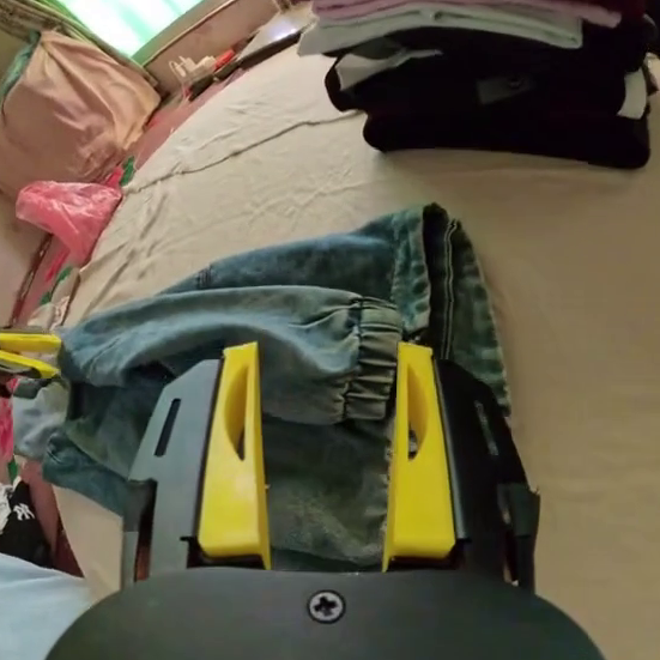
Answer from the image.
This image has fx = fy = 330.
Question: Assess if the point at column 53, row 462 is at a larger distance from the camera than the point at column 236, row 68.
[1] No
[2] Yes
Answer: 1

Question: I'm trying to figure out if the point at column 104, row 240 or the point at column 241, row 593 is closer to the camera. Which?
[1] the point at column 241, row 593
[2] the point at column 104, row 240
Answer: 1

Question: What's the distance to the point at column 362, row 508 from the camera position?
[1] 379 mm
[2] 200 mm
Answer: 2

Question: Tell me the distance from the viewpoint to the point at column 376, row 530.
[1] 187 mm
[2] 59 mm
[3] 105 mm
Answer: 1

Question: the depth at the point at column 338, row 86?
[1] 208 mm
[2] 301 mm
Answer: 2

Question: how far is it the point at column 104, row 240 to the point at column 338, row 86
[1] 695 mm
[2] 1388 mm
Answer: 1

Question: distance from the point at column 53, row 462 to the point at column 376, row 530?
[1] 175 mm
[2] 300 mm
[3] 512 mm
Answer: 3

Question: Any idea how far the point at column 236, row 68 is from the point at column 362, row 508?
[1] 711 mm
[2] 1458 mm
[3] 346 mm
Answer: 2

